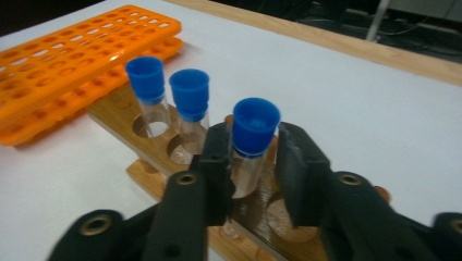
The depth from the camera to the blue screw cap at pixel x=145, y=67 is 11 cm.
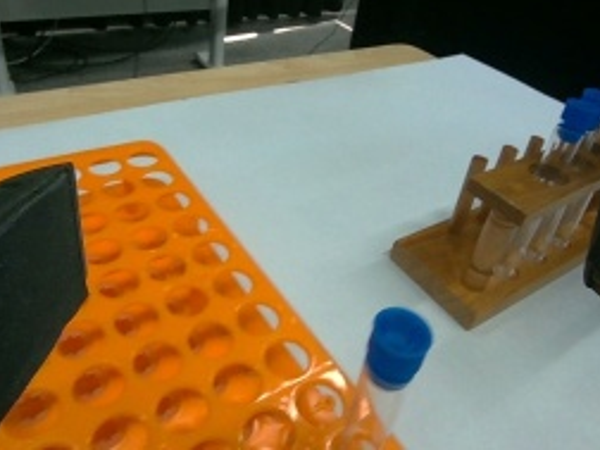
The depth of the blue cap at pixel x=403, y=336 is 14 cm.
